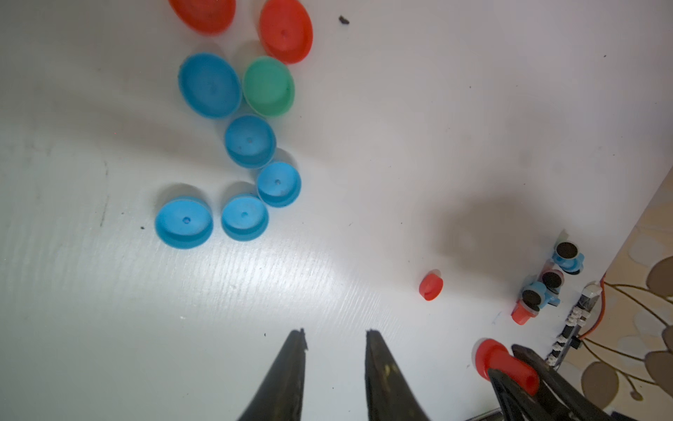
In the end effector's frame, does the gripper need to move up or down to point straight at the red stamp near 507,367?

down

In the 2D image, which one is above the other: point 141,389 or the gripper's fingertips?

the gripper's fingertips

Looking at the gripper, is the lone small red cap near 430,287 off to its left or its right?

right

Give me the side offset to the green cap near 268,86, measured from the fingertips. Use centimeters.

3.4 left

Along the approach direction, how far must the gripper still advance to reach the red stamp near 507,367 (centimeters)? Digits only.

3.9

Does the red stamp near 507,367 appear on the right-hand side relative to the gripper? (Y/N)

Y

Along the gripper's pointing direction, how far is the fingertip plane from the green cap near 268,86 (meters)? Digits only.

0.072

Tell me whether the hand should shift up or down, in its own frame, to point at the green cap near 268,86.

up

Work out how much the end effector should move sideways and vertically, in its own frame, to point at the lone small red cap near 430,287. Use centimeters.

9.8 right and 9.0 down

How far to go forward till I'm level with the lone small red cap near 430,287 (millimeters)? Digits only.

119

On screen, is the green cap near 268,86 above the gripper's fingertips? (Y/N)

Y

